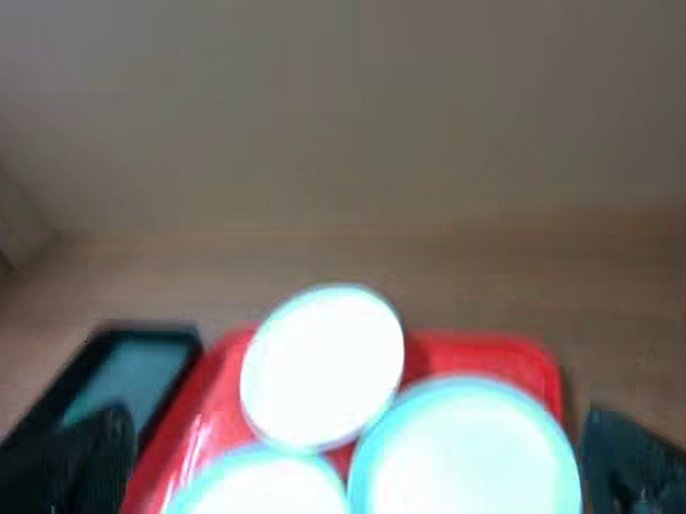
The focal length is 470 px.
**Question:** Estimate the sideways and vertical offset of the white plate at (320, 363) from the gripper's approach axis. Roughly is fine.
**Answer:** 4 cm left, 26 cm down

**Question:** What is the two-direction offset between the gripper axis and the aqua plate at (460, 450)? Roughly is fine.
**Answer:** 9 cm right, 26 cm down

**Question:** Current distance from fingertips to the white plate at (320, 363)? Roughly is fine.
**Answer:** 44 cm

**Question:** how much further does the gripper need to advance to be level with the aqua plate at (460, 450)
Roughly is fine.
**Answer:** 23 cm

